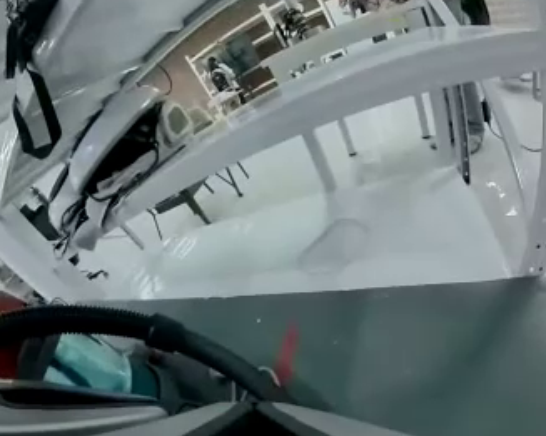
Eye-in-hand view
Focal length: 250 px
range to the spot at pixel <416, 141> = 153 centimeters
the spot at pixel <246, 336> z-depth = 52 centimeters
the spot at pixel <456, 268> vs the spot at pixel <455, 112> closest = the spot at pixel <456, 268>
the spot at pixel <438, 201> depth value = 75 centimeters
